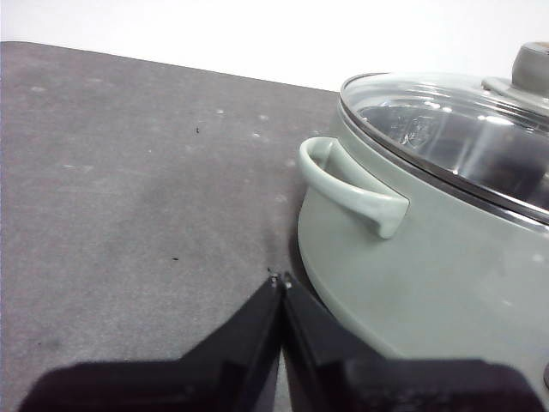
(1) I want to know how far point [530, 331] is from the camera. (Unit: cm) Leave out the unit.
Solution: 18.6
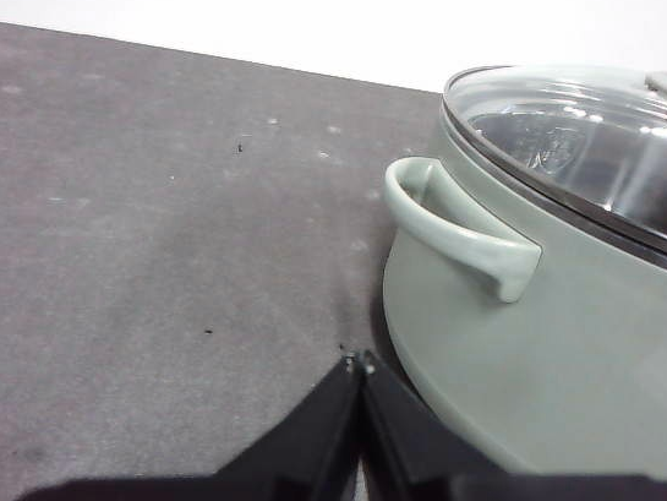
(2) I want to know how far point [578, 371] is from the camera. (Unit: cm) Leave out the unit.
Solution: 19.7
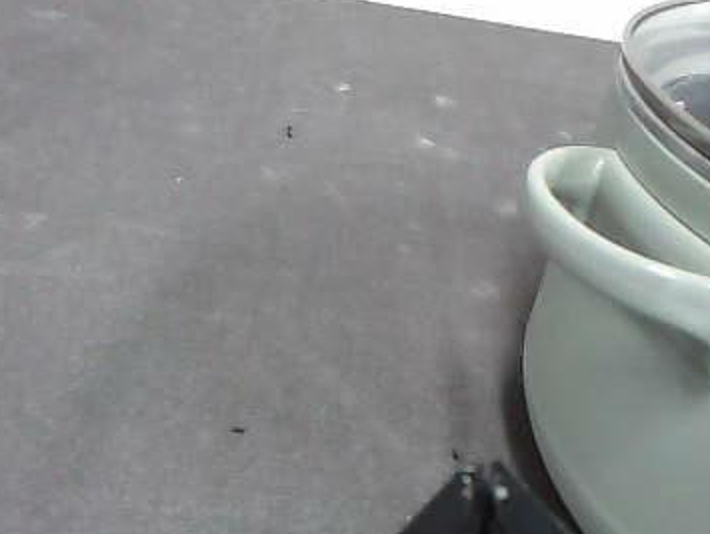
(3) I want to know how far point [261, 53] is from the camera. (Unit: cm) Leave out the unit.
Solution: 62.0
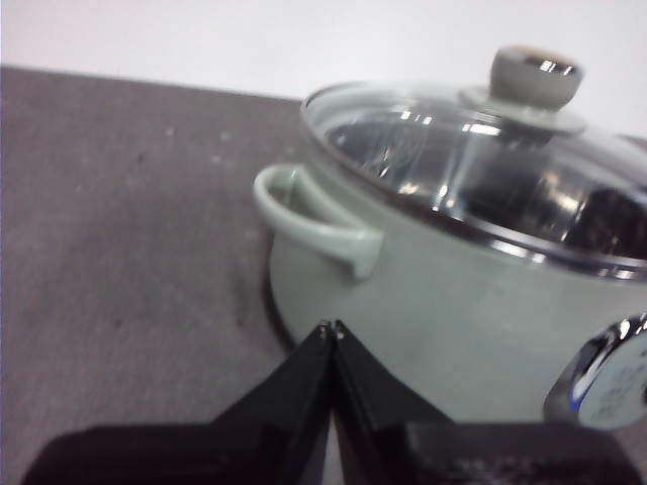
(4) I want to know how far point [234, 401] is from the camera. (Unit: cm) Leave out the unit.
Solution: 26.0
